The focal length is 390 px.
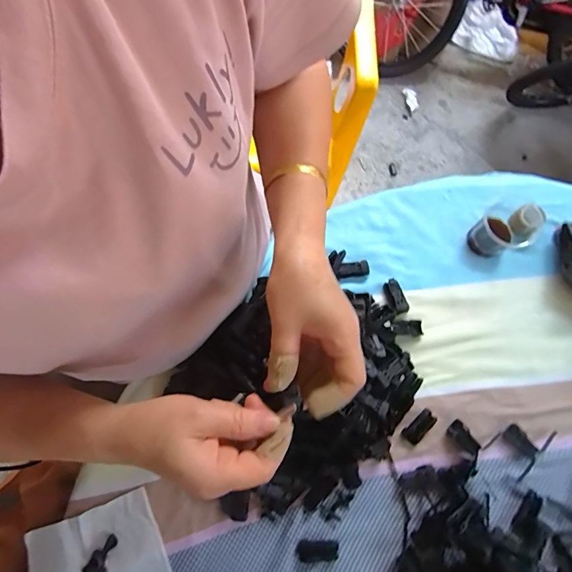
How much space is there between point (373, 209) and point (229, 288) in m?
0.289

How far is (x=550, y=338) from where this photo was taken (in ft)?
1.713

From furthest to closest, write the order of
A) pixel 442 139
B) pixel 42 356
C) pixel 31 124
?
pixel 442 139 → pixel 42 356 → pixel 31 124

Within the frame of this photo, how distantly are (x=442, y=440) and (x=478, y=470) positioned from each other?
0.178 feet

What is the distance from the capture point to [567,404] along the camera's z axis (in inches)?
19.92

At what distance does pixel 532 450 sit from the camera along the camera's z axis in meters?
0.485

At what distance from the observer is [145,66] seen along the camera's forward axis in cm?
17.8

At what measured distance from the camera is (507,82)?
1.651 metres

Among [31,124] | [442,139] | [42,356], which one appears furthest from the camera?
[442,139]

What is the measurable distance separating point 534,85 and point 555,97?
13.1cm

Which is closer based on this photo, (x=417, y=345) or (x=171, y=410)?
(x=171, y=410)

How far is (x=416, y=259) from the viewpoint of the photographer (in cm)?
53.9

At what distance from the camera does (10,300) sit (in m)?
0.189

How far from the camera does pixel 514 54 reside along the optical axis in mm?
1692

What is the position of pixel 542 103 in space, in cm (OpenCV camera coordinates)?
(107.7, -76.4, 161.8)

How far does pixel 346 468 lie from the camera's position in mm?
462

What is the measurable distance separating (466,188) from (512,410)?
0.316 m

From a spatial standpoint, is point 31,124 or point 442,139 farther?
point 442,139

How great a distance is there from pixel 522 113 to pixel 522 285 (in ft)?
5.336

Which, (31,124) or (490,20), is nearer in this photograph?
(31,124)

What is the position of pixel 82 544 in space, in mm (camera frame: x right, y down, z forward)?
(-241, 306, 456)

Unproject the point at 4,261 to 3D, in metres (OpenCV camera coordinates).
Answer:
(-0.133, -0.011, 0.182)

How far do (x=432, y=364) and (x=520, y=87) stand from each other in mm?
1554
